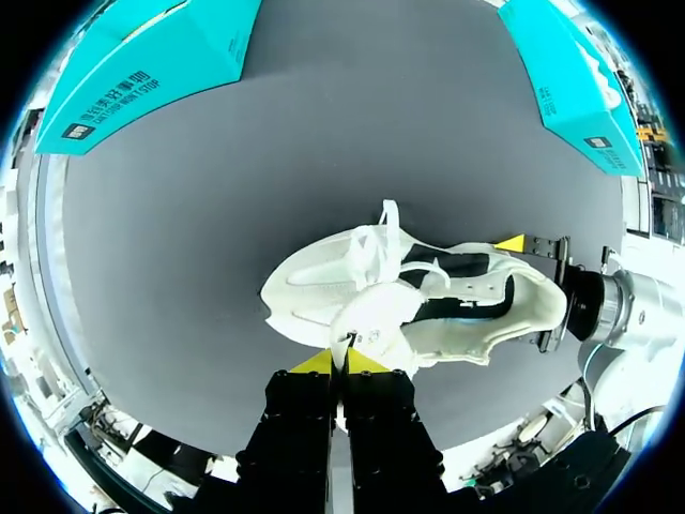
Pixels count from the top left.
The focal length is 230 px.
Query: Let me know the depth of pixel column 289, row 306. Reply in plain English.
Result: The depth is 174mm.
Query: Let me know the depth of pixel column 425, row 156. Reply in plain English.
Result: The depth is 207mm.
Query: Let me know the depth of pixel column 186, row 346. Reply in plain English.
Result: The depth is 244mm.
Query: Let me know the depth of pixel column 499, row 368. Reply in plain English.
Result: The depth is 285mm.
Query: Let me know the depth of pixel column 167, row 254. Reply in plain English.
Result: The depth is 215mm.
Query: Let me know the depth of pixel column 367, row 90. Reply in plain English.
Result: The depth is 187mm.
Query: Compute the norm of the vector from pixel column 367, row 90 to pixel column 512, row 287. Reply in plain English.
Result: ~270mm
